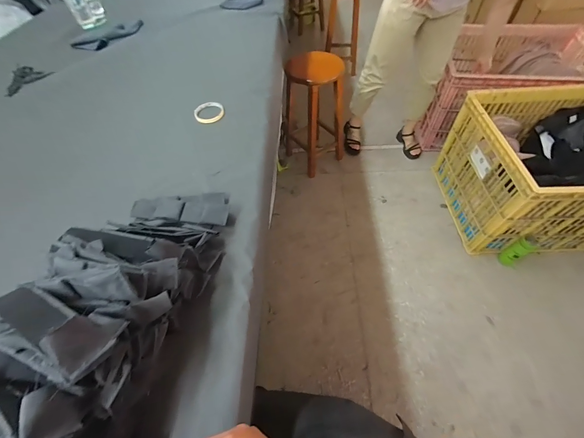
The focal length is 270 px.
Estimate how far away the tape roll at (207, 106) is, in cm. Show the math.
Edges: (193, 112), (224, 112)
True size: about 9.2 cm
Apparent size = 224 - 193 = 31 px
Depth = focal length * true size / apparent size = 270 * 9.2 / 31 = 80.1 cm
